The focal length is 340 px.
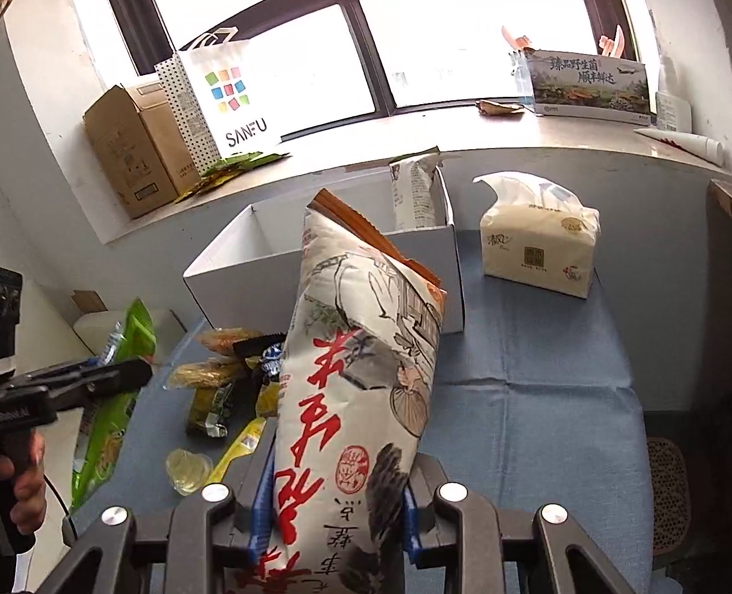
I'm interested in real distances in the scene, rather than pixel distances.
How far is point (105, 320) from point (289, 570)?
1256 mm

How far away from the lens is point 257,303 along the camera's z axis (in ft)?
1.152

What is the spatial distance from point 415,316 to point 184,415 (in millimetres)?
344

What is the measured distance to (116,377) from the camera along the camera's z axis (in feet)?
0.510

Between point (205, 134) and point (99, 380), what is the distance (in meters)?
0.841

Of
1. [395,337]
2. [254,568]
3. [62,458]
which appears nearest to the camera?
[254,568]

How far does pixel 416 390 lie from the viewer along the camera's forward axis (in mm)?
95

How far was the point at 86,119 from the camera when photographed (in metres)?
0.639

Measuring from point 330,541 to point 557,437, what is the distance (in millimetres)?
228

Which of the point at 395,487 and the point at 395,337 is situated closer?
the point at 395,487

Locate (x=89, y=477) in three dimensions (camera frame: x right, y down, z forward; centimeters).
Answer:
(-16.7, 10.6, 13.6)

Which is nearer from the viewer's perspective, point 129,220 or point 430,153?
point 430,153

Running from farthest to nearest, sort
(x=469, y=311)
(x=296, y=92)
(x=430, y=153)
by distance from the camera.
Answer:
(x=296, y=92), (x=430, y=153), (x=469, y=311)

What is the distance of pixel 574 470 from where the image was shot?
19.7 cm

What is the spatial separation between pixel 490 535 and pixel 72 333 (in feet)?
4.897

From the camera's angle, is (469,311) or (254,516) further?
(469,311)

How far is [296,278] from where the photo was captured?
12.91 inches

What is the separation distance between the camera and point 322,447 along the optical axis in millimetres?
79

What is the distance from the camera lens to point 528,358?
0.292 m

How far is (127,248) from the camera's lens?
2.482ft

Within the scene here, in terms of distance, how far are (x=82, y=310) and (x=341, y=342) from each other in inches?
59.58

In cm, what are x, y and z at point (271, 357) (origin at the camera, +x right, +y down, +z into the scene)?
(-8.5, 5.4, 29.5)

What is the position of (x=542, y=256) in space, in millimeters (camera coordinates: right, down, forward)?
(194, -49, 339)
